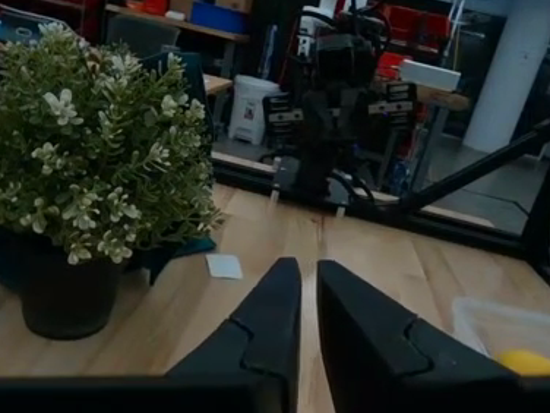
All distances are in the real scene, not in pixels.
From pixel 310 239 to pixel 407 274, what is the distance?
13.8cm

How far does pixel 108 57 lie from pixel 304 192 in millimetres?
520

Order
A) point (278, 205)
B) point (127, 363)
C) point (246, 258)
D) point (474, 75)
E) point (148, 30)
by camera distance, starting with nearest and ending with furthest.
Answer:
point (127, 363), point (246, 258), point (278, 205), point (148, 30), point (474, 75)

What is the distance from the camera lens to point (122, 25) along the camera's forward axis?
4508 mm

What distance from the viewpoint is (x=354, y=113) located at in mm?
571

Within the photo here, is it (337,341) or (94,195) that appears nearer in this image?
(337,341)

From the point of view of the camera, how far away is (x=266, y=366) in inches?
2.39

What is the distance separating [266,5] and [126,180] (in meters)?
4.784

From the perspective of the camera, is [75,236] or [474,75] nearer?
[75,236]

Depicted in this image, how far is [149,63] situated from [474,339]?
0.325 m

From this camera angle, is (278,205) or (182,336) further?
(278,205)

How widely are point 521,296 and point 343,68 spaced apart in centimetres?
39.5

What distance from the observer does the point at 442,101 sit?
281.5cm

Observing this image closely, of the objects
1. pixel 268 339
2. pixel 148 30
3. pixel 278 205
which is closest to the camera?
pixel 268 339

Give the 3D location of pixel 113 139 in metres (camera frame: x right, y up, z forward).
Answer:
(-0.096, 0.040, 0.280)

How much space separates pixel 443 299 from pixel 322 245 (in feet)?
0.563

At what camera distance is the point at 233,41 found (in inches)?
187.66

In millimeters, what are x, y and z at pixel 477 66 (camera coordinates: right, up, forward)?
(2158, 1489, 5055)

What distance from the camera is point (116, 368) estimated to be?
344 mm

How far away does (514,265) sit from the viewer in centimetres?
76.5

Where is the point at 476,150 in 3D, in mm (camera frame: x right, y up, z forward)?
(2203, 617, 5211)

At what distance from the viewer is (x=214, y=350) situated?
65 mm

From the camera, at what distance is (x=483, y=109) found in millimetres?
5102
